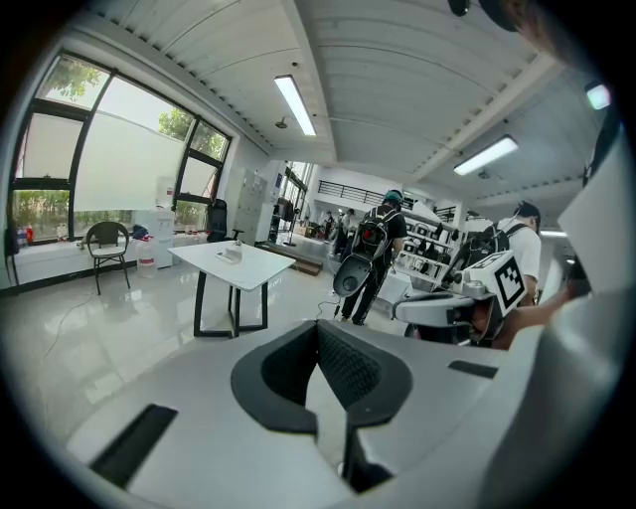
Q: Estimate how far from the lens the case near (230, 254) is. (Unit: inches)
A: 37.3 inches
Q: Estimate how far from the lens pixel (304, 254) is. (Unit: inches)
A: 154.5 inches
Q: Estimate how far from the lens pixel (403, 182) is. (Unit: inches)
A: 124.8 inches
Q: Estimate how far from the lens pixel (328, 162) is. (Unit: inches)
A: 136.9 inches
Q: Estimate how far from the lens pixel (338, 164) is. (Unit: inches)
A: 138.1 inches
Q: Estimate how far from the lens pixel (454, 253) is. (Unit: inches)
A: 109.5 inches
